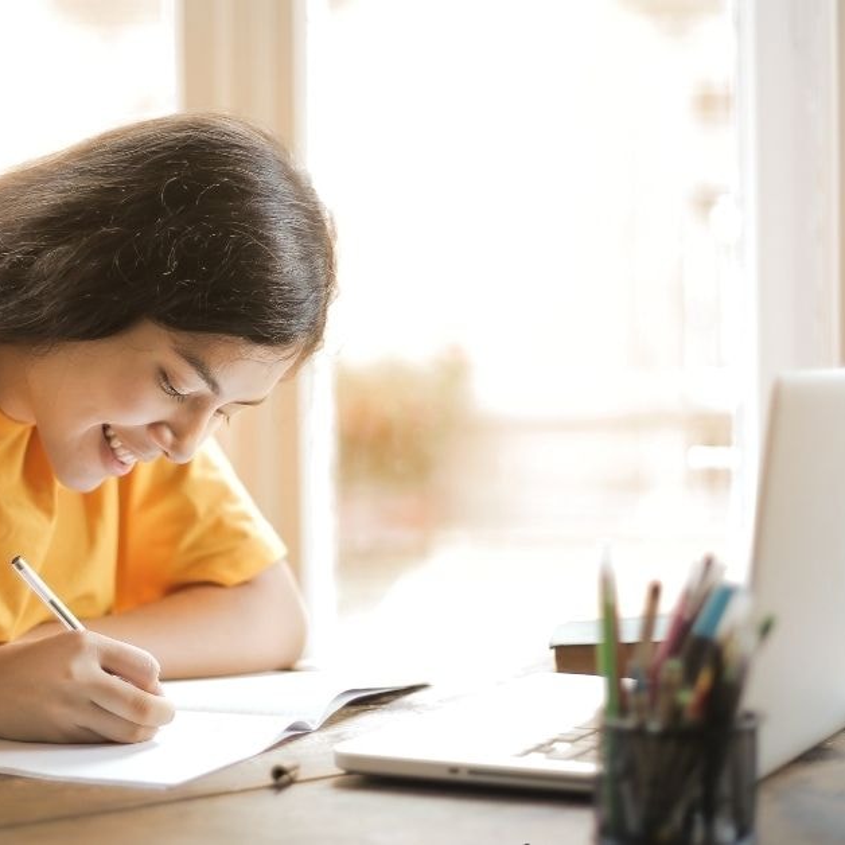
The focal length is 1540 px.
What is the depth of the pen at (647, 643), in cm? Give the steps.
Edges: (652, 580), (639, 693)
Physical size parallel to the image plane ≈ 5.8 cm
Apparent size = √((652 − 639)² + (693 − 580)²) = 114 px
Distance = focal length × physical size ÷ apparent size = 1540 × 5.8 ÷ 114 = 78.4 cm
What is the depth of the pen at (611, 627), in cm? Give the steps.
Edges: (604, 556), (613, 719)
Physical size parallel to the image plane ≈ 8.3 cm
Apparent size = √((613 − 604)² + (719 − 556)²) = 163 px
Distance = focal length × physical size ÷ apparent size = 1540 × 8.3 ÷ 163 = 78.4 cm
